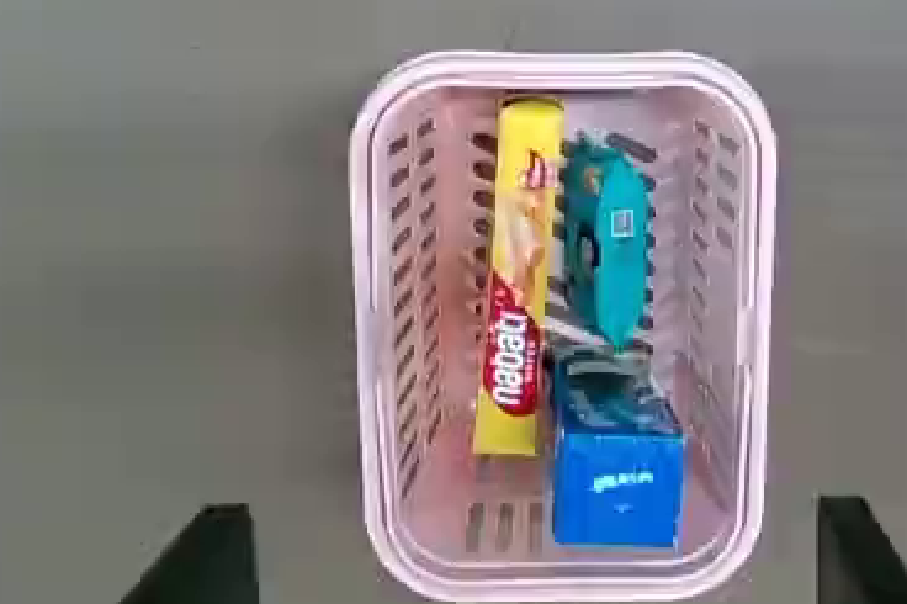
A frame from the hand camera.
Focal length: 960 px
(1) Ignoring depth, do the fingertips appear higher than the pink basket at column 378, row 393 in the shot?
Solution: No.
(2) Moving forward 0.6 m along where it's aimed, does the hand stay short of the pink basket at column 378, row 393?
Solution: No.
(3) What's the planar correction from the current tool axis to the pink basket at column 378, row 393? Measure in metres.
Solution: 0.099 m to the left, 0.088 m down.
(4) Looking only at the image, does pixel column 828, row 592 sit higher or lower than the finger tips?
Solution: Lower.
